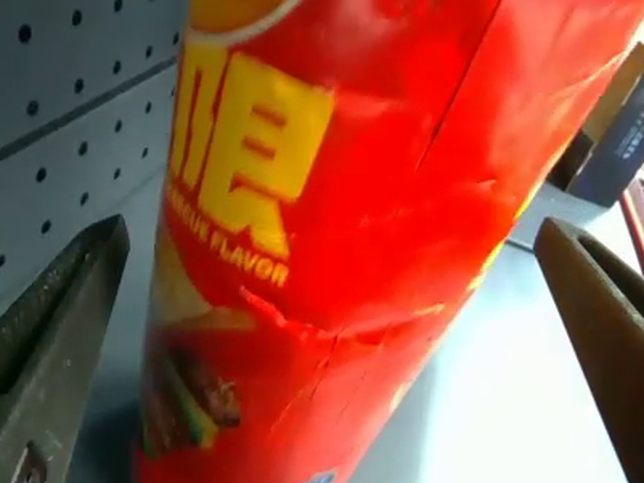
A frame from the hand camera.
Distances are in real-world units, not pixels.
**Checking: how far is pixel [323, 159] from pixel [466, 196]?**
Around 20 mm

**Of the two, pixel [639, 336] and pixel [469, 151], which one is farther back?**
Pixel [639, 336]

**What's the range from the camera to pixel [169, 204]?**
Around 88 mm

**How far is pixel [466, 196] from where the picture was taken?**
Around 72 mm

